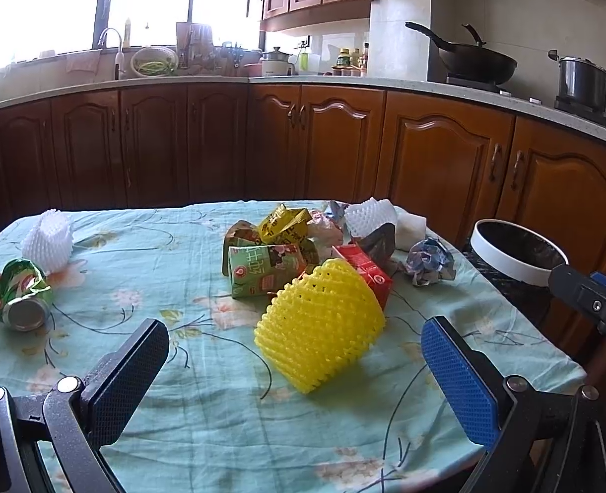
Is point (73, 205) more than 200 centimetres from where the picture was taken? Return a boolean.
false

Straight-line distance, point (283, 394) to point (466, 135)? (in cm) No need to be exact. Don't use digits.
eighty-seven centimetres

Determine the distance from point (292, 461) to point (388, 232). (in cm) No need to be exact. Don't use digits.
twenty-seven centimetres

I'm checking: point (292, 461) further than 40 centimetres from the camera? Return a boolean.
false

